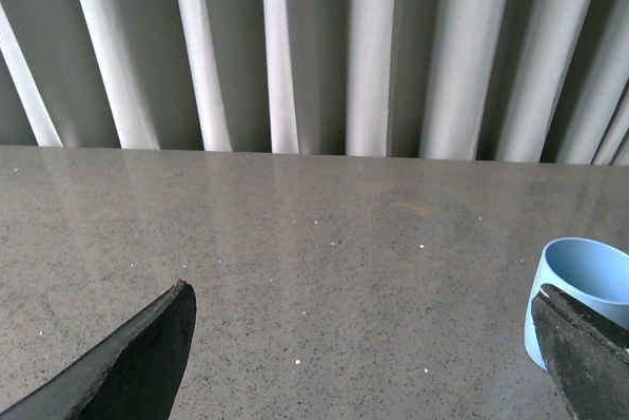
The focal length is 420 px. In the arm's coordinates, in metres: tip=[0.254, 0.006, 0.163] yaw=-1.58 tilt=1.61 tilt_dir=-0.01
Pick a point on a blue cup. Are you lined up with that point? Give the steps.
Blue cup: at (592, 270)
Spot straight below the gripper: below the picture
Error right in the picture ~ 0.230 m
Error up in the picture ~ 0.214 m
Picture right, in the arm's axes = (cos(yaw), sin(yaw)) = (cos(-1.58), sin(-1.58)) = (-0.009, -1.000)
Picture up, in the arm's axes = (-sin(yaw), cos(yaw)) = (1.000, -0.009)
Move = error right * picture right + error up * picture up = 0.230 * (-0.009, -1.000) + 0.214 * (1.000, -0.009) = (0.212, -0.232) m
New position = tip + move = (0.254, 0.006) + (0.212, -0.232) = (0.466, -0.226) m
Length of the move = sqrt(0.212**2 + (-0.232)**2) = 0.314 m
Lined up (within 0.02 m)? 0.314 >= 0.02, so no
